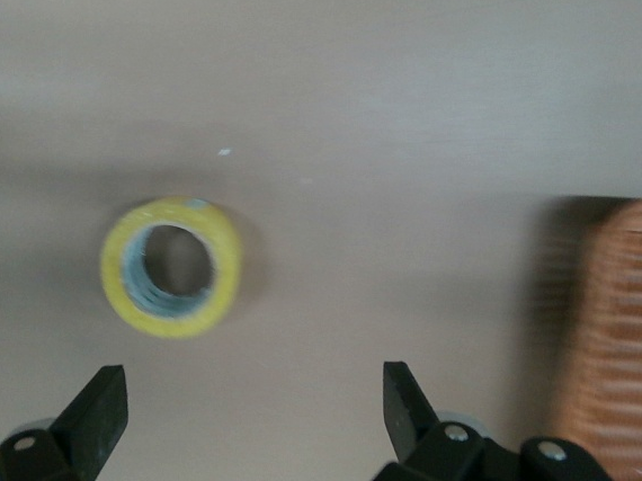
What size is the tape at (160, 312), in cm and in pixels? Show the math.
Actual size ≈ 11.3 cm
Opposite edges: (171, 197), (171, 337)
Size in the image = 337 - 197 = 140 px
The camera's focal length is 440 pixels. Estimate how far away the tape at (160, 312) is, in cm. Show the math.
Depth = focal length · actual size / size in the image = 440 · 11.3 / 140 = 35.5 cm
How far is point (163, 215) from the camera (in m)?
0.338
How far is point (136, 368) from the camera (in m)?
0.402
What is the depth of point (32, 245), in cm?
38.6
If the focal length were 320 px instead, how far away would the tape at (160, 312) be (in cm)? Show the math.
Depth = focal length · actual size / size in the image = 320 · 11.3 / 140 = 25.8 cm
